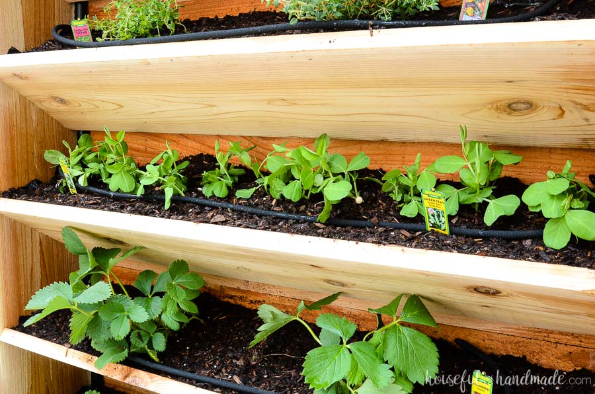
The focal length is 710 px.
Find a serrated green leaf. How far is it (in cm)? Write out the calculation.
Position in the image: (410, 353)
Edges: (386, 330), (434, 375)
Apparent span = √((434 - 386)² + (375 - 330)²) = 66 px
Real span ≈ 10.4 cm
Depth = focal length × real span / apparent span = 710 × 10.4 / 66 = 111.9 cm
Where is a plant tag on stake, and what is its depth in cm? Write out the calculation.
Position in the image: (435, 211)
Edges: (429, 189), (443, 233)
Apparent span = √((443 - 429)² + (233 - 189)²) = 46 px
Real span ≈ 7.1 cm
Depth = focal length × real span / apparent span = 710 × 7.1 / 46 = 109.6 cm
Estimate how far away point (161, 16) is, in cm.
132.0
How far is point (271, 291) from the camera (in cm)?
150.2
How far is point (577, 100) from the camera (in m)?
0.987
